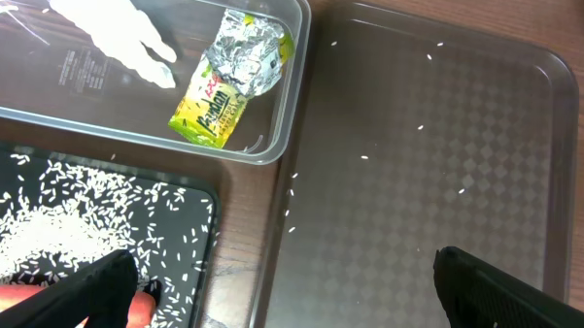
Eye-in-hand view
> Quick sanity check: is the black tray at pixel (x=431, y=154) closer than 10 centimeters to the end effector tips? True or false?
False
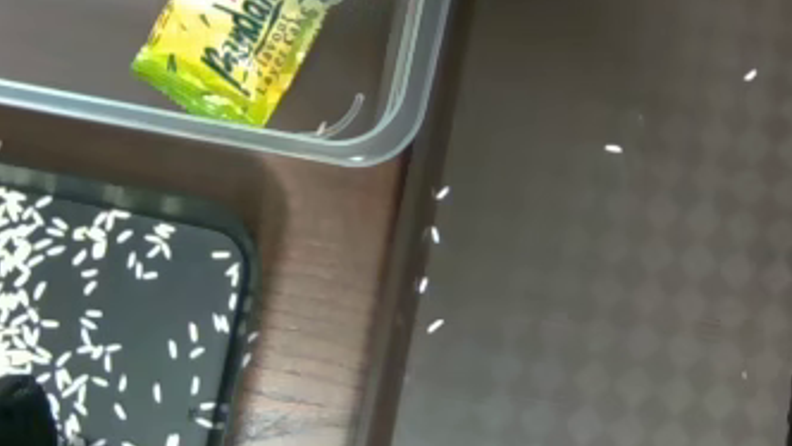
> Quick sanity check: is the black tray at pixel (x=774, y=3) closer than 14 centimeters to the end effector tips? True or false?
False
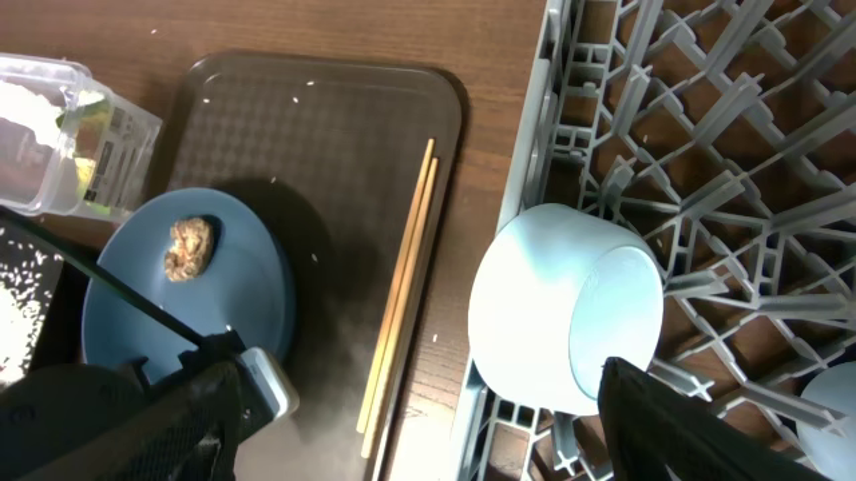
> Quick sanity check: is the grey rack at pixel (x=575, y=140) closer than 50 centimeters to the end effector tips? True or false?
True
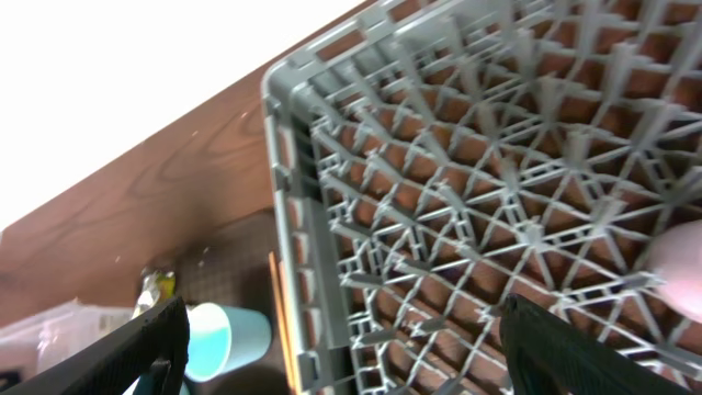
> Quick sanity check: is the cup at pixel (x=230, y=329) closer than 63 centimeters to the end effector tips? True or false?
True
